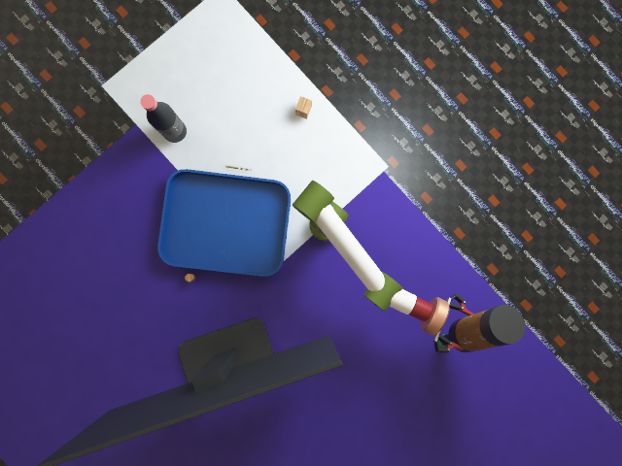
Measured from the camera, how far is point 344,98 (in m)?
1.94

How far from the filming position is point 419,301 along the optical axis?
110.2cm

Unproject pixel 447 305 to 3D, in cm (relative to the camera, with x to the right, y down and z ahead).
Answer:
(29.8, 15.8, 109.6)

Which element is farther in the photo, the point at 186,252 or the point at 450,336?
the point at 186,252

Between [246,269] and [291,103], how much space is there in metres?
0.44

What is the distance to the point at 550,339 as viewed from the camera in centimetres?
189.6

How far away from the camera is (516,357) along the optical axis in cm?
127.3

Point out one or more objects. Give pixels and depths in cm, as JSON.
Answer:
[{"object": "bottle", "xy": [487, 329], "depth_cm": 98.2}, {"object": "block", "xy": [303, 107], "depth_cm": 125.0}, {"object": "tray", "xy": [224, 222], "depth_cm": 127.2}]

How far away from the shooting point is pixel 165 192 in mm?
1242

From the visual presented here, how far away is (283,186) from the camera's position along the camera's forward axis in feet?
4.13

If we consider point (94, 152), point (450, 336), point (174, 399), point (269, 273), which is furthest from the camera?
point (94, 152)

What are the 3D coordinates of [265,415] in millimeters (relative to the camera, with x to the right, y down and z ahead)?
(-111, 448, 1248)

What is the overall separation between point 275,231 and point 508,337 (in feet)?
1.96

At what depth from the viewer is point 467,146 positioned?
1.94 metres

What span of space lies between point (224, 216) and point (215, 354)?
33.9 centimetres

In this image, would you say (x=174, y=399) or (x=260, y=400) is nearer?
(x=174, y=399)

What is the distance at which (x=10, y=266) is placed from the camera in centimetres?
125.5

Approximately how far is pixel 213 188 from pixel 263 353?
1.409 ft
